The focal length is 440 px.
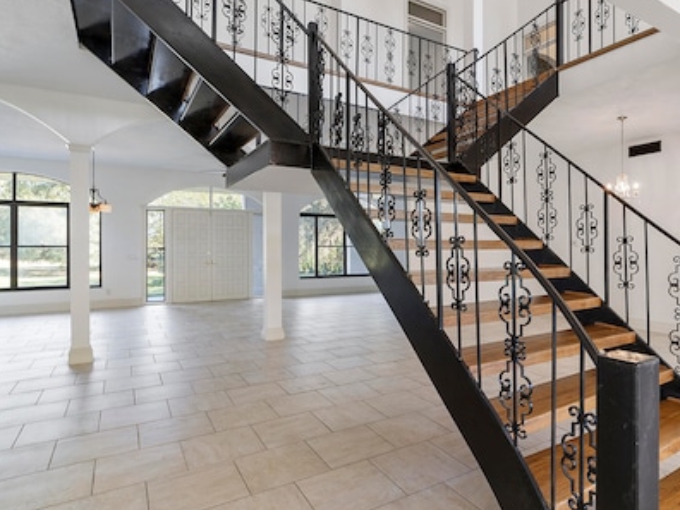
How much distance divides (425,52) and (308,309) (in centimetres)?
537

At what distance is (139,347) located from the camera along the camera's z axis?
6.12 m

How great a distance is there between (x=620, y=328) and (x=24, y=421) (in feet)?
14.3

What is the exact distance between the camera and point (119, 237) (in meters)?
9.93

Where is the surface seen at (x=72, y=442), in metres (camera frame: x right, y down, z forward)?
(-1.75, 1.25, 3.35)

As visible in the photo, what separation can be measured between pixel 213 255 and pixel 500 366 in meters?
9.45

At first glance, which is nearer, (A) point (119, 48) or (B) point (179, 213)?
(A) point (119, 48)

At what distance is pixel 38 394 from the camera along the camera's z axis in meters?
4.41

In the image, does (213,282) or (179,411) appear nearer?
(179,411)

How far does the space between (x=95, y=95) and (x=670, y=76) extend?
5676 millimetres

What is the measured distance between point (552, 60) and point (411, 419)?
704 centimetres

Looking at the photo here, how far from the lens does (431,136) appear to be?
6.02 metres

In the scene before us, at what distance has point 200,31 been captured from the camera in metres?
3.16

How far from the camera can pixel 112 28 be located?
330 cm

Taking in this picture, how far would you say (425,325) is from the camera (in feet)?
7.42

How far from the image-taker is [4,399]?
4.32m

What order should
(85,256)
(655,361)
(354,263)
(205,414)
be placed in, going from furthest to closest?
1. (354,263)
2. (85,256)
3. (205,414)
4. (655,361)

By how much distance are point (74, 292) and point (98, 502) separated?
326 cm

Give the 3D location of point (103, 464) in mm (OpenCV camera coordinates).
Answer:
(-1395, 1269, 3003)

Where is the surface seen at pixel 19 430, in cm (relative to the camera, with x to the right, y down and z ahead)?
(-224, 124, 362)

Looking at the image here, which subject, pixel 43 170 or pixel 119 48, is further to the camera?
pixel 43 170

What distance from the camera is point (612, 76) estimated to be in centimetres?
369

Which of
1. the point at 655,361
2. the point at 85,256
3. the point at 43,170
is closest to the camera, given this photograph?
the point at 655,361
